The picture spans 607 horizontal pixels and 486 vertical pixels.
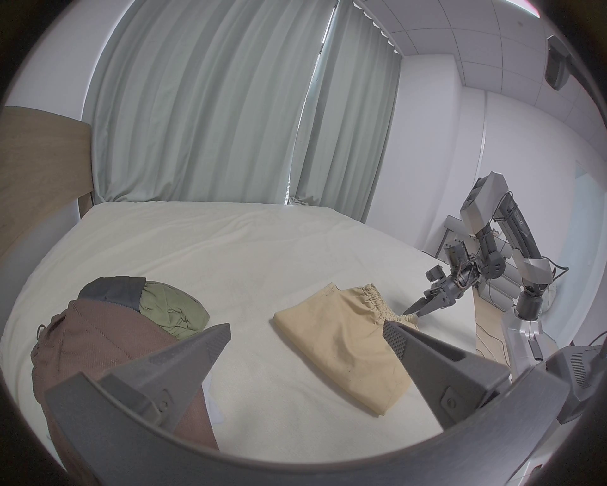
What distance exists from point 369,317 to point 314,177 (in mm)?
1396

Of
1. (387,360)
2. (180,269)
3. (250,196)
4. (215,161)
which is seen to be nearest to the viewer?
(387,360)

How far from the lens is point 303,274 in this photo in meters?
0.478

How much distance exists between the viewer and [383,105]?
1.533 meters

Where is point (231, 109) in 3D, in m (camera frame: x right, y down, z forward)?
(-0.471, -0.875, 0.830)

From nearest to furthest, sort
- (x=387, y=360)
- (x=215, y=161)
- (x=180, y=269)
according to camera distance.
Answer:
(x=387, y=360)
(x=180, y=269)
(x=215, y=161)

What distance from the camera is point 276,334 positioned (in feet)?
0.907

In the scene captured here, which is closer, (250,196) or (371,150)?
(250,196)

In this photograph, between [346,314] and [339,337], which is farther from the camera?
[346,314]

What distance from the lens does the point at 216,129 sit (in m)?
0.849

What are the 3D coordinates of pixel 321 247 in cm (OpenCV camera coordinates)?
(7.5, 1.9, 68.7)

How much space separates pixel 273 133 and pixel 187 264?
44.56 inches

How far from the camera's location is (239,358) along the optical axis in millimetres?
217

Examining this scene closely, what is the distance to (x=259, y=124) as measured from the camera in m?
0.990

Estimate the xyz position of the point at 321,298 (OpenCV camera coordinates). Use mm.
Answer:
(40, 122, 351)

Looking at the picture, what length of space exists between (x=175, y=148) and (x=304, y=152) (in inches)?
38.87

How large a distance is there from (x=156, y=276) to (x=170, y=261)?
6.8 centimetres

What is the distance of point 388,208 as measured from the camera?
204.1cm

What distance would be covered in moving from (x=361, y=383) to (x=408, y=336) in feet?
0.653

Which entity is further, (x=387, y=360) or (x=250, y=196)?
(x=250, y=196)

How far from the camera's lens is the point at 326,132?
1301 millimetres

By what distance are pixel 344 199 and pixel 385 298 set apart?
1557 mm

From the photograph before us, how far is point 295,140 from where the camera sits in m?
1.213
